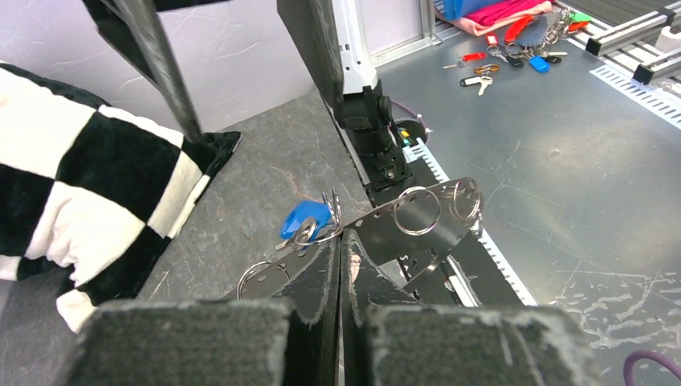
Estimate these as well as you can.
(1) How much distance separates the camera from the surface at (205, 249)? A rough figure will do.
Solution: 61 centimeters
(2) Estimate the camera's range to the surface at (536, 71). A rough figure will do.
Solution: 67 centimeters
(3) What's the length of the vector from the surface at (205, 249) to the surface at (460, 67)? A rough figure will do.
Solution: 62 centimeters
